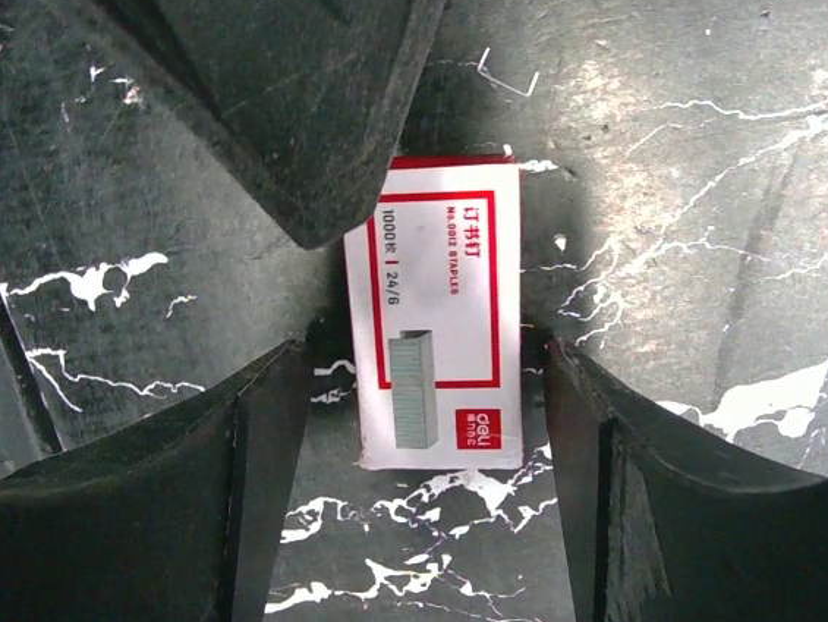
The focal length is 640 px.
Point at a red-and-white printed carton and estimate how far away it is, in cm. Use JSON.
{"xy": [431, 254], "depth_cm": 13.7}
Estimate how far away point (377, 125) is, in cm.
8.4
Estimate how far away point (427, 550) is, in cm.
16.8
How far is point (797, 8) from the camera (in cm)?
13.3
